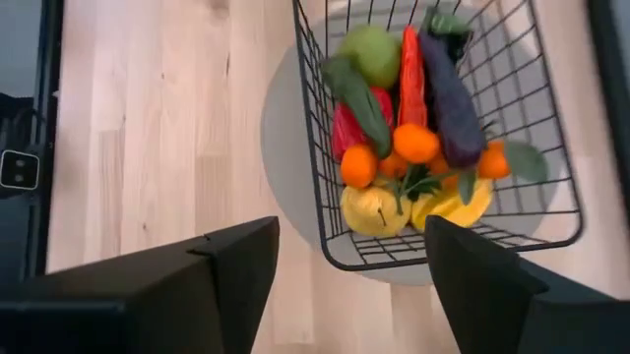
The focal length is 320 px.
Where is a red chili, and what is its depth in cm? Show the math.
Location: (411, 80)
Opposite edges: (400, 75), (424, 76)
Apparent size = sqrt((424 - 400)^2 + (76 - 75)^2) = 24 px
Actual size: about 2.5 cm
Distance from the camera = focal length * actual size / apparent size = 320 * 2.5 / 24 = 33.3 cm
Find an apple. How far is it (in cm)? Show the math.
Location: (372, 54)
Opposite edges: (345, 37), (399, 70)
Apparent size = sqrt((399 - 345)^2 + (70 - 37)^2) = 63 px
Actual size: about 7.0 cm
Distance from the camera = focal length * actual size / apparent size = 320 * 7.0 / 63 = 35.6 cm
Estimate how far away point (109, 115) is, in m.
0.417
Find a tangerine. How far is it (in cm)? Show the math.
Location: (416, 143)
Opposite edges: (393, 143), (439, 143)
Apparent size = 439 - 393 = 46 px
Actual size: about 4.1 cm
Distance from the camera = focal length * actual size / apparent size = 320 * 4.1 / 46 = 28.5 cm
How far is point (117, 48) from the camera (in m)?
0.429
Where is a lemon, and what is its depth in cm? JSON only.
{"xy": [374, 208], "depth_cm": 31.1}
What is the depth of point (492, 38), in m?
0.414
